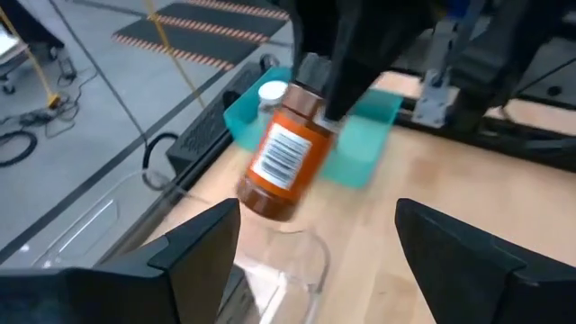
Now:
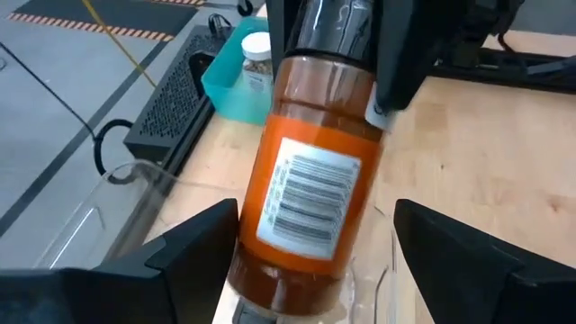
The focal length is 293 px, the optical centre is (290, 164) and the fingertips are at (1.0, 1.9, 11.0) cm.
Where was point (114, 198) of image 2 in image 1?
[134, 195]
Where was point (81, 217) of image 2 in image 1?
[102, 205]
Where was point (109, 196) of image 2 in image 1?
[130, 193]
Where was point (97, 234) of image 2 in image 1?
[112, 222]
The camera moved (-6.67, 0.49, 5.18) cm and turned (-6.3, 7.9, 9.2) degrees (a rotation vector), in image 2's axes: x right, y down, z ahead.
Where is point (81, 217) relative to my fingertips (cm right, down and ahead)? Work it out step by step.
Match in image 1: (102, 205)
Lens distortion: small
With the camera's turn undone = (102, 205) rotated by (6.3, -7.9, -9.2) degrees = (50, 211)
Disparity in x = 50 - 81 = -31 px
Pixels from centre = 50 - 290 = -240 px
Depth = (focal length · move right - pixels from centre · move ahead) / disparity = (293 · (-6.67) - (-240) · 5.18) / (-31) = (-1954.31 - (-1243.2)) / (-31) = -711.11 / (-31) = 22.9 cm
Right of the camera ≈ -16.6 cm
Down from the camera ≈ 4.2 cm
Offset = (right, down, depth) - fingertips = (-16.6, 4.2, 22.9) - (1.0, 1.9, 11.0) = (-17.6, 2.3, 11.9) cm
Would closing now pinch that exact spot? no
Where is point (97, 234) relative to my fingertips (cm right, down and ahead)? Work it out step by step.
Match in image 1: (112, 222)
Lens distortion: small
With the camera's turn undone = (112, 222) rotated by (6.3, -7.9, -9.2) degrees = (67, 226)
Disparity in x = 67 - 97 = -30 px
Pixels from centre = 67 - 290 = -223 px
Depth = (focal length · move right - pixels from centre · move ahead) / disparity = (293 · (-6.67) - (-223) · 5.18) / (-30) = (-1954.31 - (-1155.14)) / (-30) = -799.17 / (-30) = 26.6 cm
Right of the camera ≈ -17.7 cm
Down from the camera ≈ 6.4 cm
Offset = (right, down, depth) - fingertips = (-17.7, 6.4, 26.6) - (1.0, 1.9, 11.0) = (-18.7, 4.5, 15.6) cm
Would closing now pinch that exact spot? no
